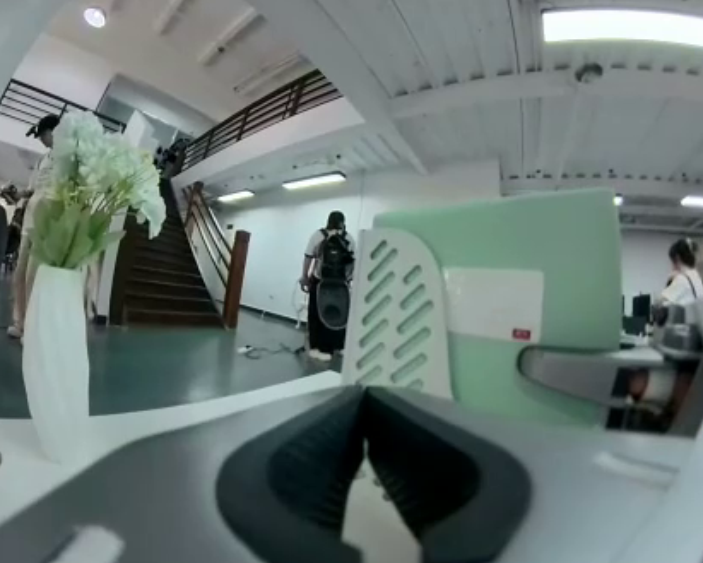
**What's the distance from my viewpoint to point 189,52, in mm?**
Somewhere near 4264 mm.

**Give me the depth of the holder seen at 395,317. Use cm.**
Somewhere near 24.9 cm.

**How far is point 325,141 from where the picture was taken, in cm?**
Around 261.0 cm.

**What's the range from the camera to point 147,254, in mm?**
About 3044 mm.

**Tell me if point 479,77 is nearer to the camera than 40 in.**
no

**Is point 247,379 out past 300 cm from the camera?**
no

